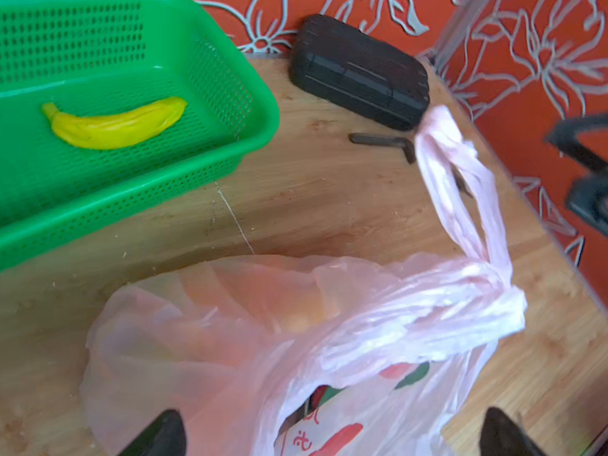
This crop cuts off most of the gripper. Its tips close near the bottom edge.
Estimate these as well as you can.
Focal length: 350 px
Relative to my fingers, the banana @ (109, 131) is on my left.
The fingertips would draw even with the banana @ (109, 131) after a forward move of 34.5 centimetres.
